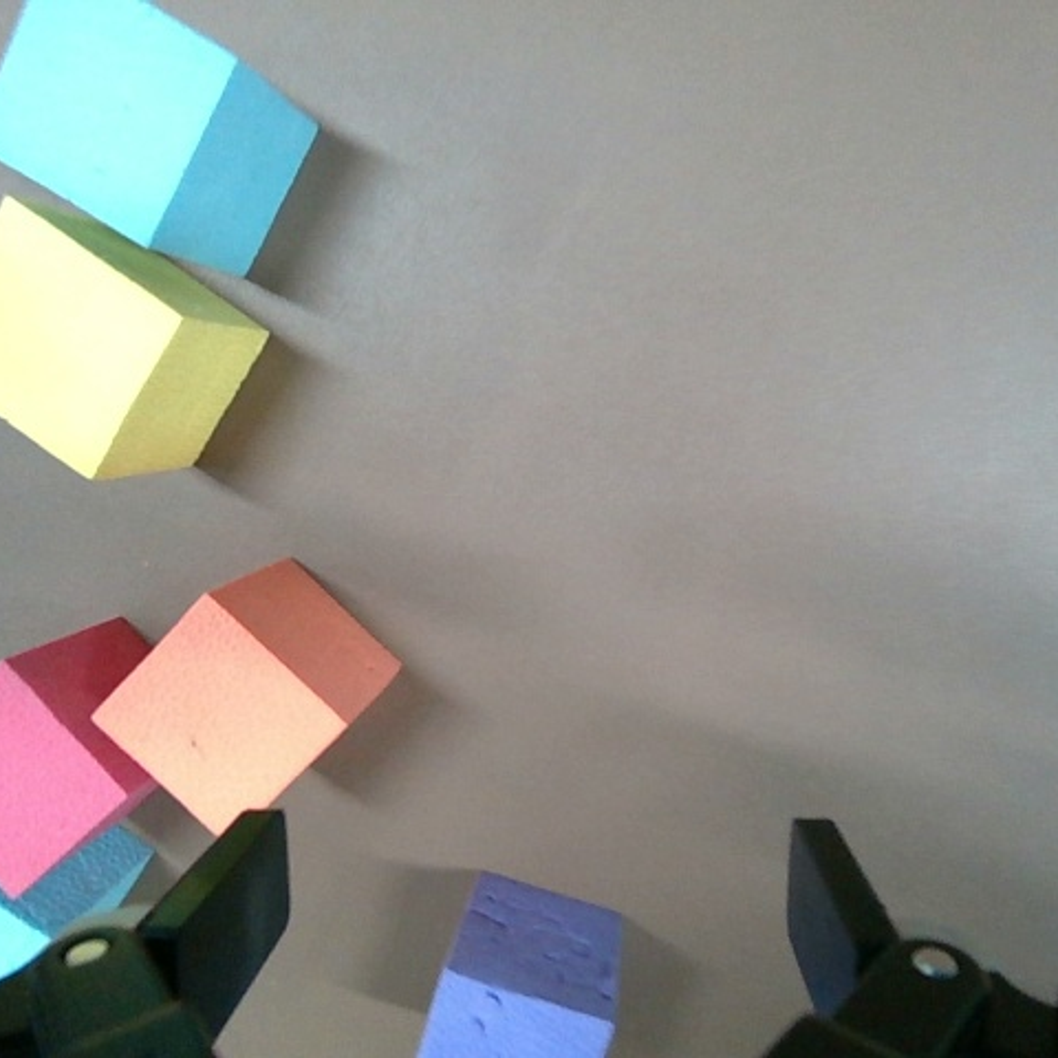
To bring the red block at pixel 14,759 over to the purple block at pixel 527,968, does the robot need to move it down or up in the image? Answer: Down
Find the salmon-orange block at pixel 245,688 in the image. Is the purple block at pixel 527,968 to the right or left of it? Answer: Right
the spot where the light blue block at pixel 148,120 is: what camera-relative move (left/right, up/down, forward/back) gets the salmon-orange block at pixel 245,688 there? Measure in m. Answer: Left: 0.017 m, up: 0.165 m, back: 0.026 m
